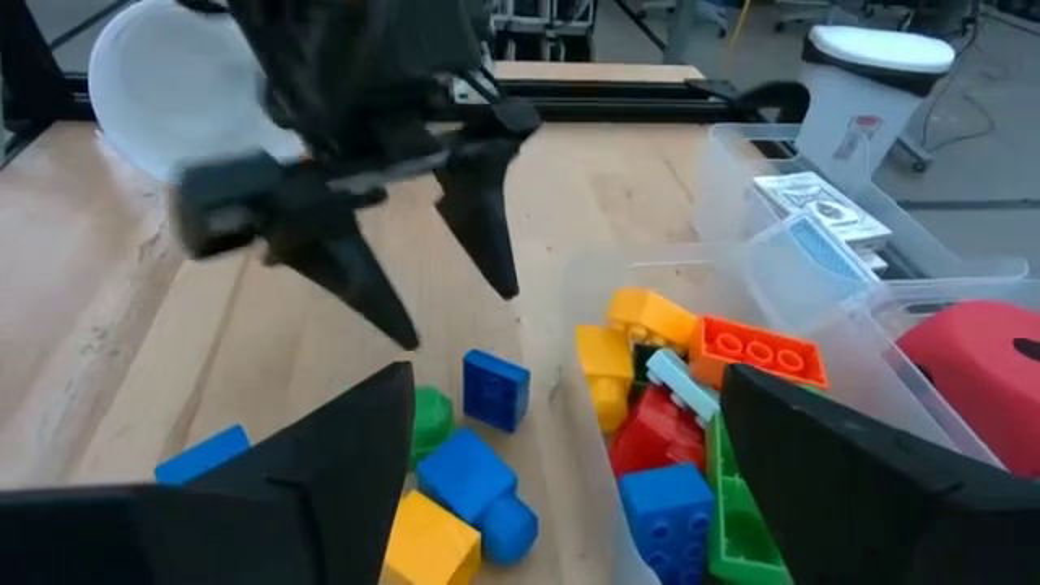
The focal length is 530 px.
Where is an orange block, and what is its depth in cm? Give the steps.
Pixel: (732, 342)
Edge pixels: (691, 346), (825, 377)
Apparent span = sqrt((825 - 691)^2 + (377 - 346)^2) = 138 px
Actual span: about 6.6 cm
Distance from the camera = focal length * actual span / apparent span = 530 * 6.6 / 138 = 25.3 cm
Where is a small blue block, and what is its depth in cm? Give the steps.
Pixel: (496, 381)
Edge pixels: (463, 378), (527, 405)
Apparent span = sqrt((527 - 463)^2 + (405 - 378)^2) = 69 px
Actual span: about 3.8 cm
Distance from the camera = focal length * actual span / apparent span = 530 * 3.8 / 69 = 29.2 cm
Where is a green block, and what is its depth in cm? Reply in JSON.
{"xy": [745, 561], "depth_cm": 19.7}
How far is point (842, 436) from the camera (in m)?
0.072
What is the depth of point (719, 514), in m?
0.202
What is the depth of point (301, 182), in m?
0.208
